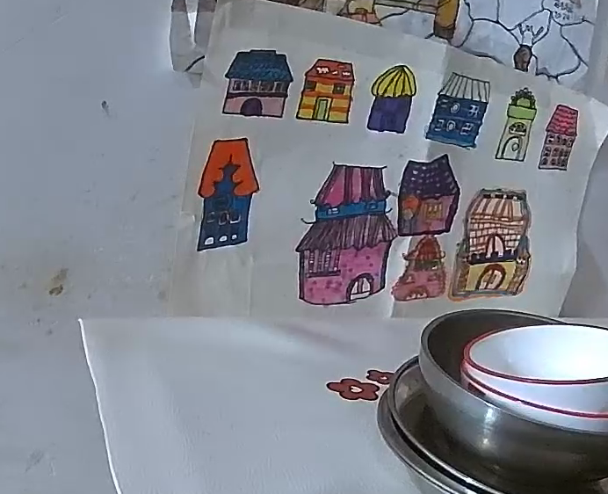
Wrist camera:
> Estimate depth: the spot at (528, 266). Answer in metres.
0.580 metres or so.
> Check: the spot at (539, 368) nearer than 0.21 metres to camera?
No.
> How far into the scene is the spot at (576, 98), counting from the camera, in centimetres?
It's about 56.0 centimetres away.
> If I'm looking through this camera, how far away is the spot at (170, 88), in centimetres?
43.9 centimetres or so.
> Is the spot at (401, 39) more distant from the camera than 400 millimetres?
Yes.
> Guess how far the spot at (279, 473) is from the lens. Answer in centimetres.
The spot at (279, 473) sits about 28.5 centimetres away.
